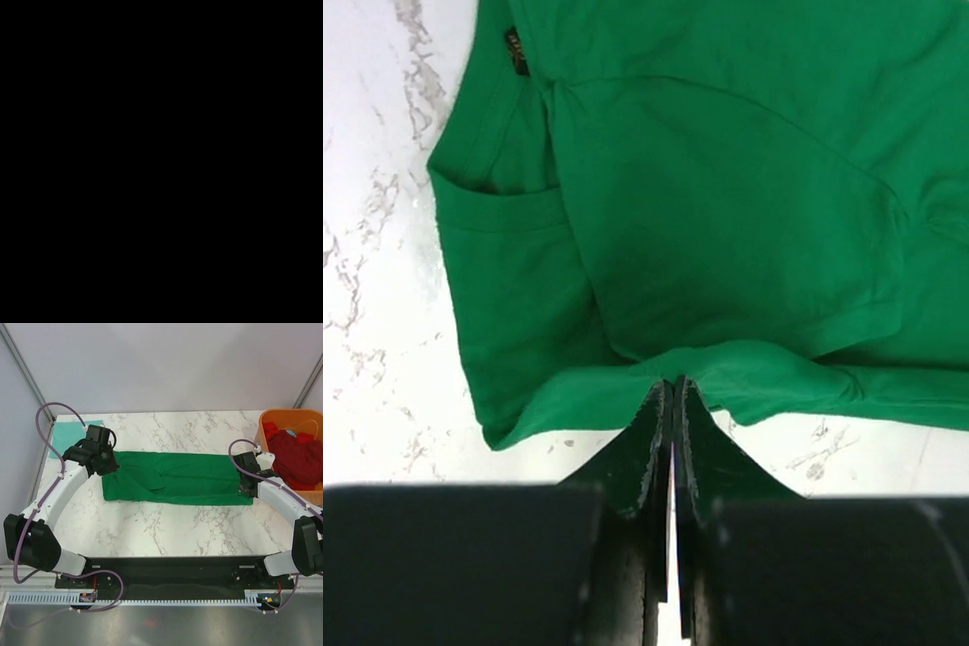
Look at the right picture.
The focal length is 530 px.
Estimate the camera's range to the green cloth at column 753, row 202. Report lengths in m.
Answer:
0.274 m
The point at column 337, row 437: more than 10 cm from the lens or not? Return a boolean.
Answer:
True
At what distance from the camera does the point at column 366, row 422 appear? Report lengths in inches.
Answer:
11.3 in
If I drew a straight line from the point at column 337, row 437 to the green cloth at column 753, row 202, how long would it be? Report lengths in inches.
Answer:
9.9 in
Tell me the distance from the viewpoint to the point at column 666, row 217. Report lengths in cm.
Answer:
26.9 cm
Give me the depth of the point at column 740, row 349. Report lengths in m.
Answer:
0.252 m
